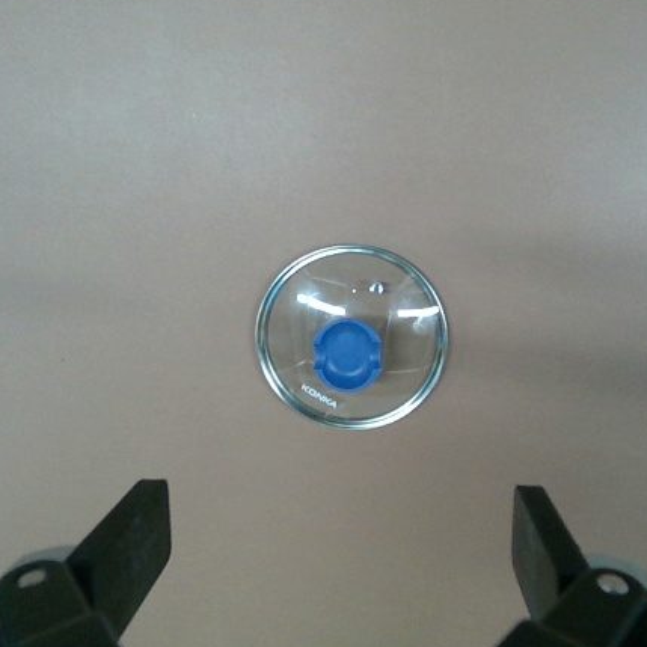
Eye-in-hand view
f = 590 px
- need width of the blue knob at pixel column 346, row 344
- 5.3 cm
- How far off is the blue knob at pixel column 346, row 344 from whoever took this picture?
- 47.8 cm
